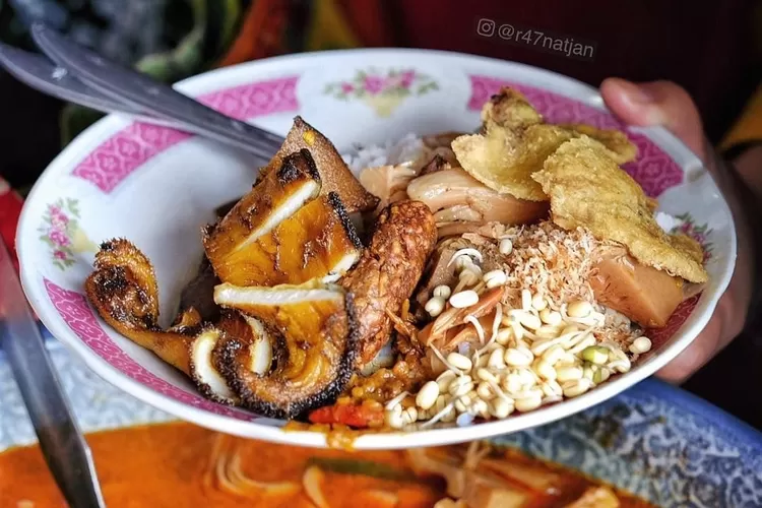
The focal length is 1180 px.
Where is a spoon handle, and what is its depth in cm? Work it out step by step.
Pixel: (151, 93)
Endpoints: (32, 35), (275, 150)
Apparent size = sqrt((275 - 32)**2 + (150 - 35)**2) = 269 px
Actual size ~ 8.7 cm
Depth = focal length * actual size / apparent size = 1180 * 8.7 / 269 = 38.2 cm
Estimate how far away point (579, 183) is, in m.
0.325
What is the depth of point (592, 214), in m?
0.321
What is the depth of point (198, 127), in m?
0.383
